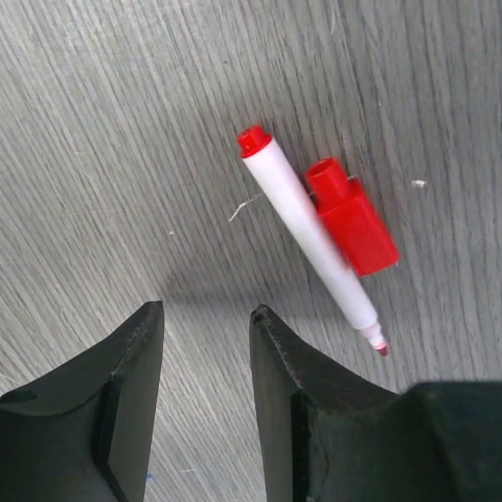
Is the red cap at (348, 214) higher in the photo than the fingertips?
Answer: Yes.
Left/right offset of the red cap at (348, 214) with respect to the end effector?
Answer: Right by 3.9cm.
